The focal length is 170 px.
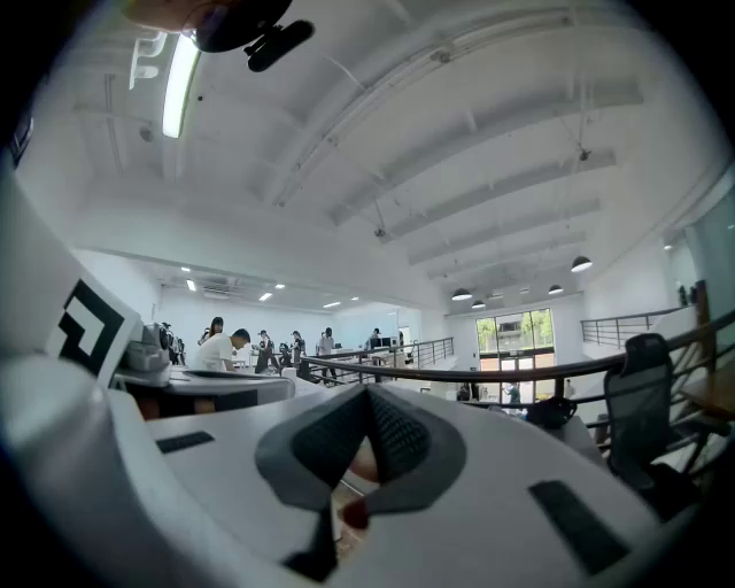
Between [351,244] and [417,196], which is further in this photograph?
[351,244]

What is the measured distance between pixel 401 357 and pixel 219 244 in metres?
4.729

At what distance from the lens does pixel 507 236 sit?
3573 millimetres

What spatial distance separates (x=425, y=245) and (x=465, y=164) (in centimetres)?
254.6

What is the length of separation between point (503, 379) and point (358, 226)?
3543 mm

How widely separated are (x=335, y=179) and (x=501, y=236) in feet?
13.098

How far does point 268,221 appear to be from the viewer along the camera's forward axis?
7.647 feet

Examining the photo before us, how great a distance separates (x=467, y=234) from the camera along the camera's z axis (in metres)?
4.094

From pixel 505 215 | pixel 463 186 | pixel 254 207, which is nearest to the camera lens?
pixel 254 207

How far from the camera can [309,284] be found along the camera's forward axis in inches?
108.58

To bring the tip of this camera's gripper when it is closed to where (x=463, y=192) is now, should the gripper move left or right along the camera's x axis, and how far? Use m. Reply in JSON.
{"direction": "right", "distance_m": 1.793}

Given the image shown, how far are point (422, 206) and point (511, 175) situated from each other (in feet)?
5.970

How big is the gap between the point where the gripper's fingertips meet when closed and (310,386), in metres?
2.008

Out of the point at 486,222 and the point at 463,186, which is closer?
the point at 463,186

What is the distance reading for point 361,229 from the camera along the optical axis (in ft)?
11.972

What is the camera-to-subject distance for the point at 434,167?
6.530ft

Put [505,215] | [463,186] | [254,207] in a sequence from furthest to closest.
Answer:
[505,215] > [463,186] > [254,207]

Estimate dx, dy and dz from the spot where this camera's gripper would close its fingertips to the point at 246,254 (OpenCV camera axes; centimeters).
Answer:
(-170.1, -64.5, 195.6)

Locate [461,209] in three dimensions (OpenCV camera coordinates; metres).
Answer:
(1.813, -1.747, 3.008)

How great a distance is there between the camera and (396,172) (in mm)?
2288

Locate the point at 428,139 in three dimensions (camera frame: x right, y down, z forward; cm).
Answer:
(77.2, -207.1, 174.3)

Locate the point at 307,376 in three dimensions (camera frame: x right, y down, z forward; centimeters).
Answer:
(-94.4, 118.8, 239.1)

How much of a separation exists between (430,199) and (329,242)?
2.158 metres

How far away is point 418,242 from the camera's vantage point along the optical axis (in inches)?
176.85

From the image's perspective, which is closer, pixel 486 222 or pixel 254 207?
pixel 254 207

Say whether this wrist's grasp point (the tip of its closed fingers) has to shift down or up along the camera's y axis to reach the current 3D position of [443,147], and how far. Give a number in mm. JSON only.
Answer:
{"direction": "up", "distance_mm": 2055}

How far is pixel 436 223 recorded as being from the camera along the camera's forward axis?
3.669m
